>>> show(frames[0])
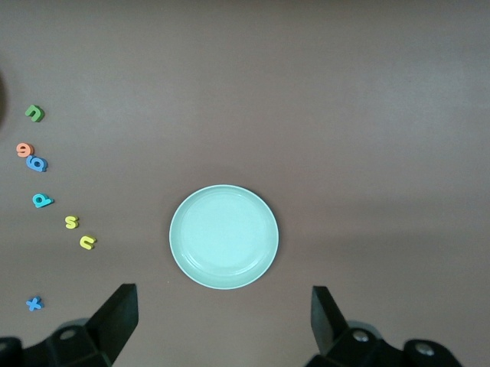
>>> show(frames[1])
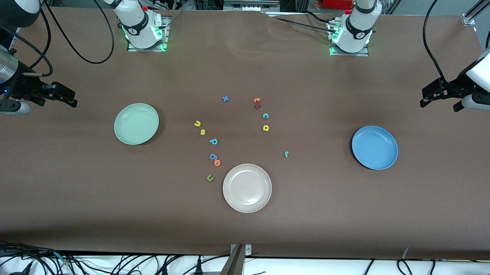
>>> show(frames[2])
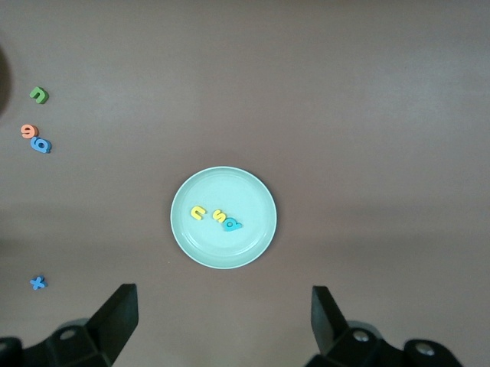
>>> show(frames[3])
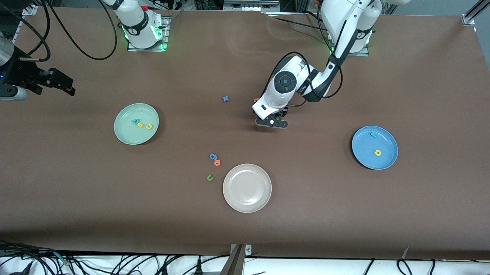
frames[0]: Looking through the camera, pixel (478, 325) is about 0.582 meters away.
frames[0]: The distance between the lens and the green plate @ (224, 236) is 0.559 meters.
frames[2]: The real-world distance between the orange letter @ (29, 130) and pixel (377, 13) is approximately 0.672 meters.
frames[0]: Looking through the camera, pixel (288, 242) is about 0.564 meters away.
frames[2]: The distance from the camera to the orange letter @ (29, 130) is 0.550 meters.
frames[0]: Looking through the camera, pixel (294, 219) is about 0.557 meters away.
